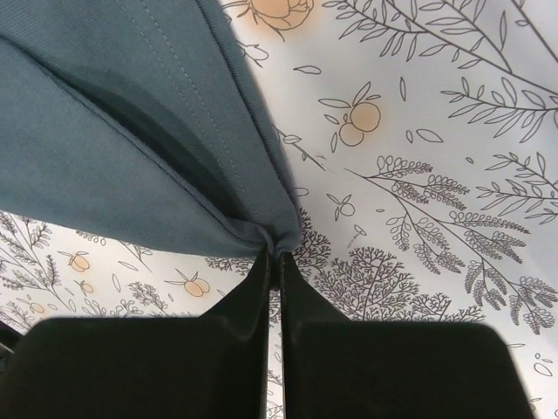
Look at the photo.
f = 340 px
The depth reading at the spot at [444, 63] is 10 cm.
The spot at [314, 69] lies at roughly 11 cm from the camera.
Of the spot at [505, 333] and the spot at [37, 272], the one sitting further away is the spot at [37, 272].
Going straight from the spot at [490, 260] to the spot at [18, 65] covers 19 cm.
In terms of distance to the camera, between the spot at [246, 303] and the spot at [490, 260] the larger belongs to the spot at [490, 260].
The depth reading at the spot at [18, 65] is 13 cm.
